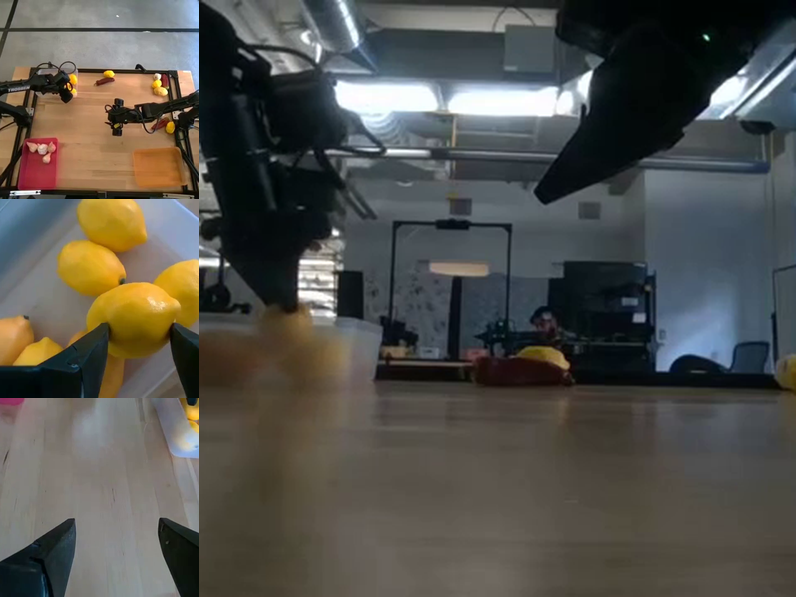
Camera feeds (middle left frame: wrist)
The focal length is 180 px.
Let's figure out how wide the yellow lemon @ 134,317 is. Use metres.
About 0.051 m.
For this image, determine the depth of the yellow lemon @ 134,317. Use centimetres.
About 10.3 cm.
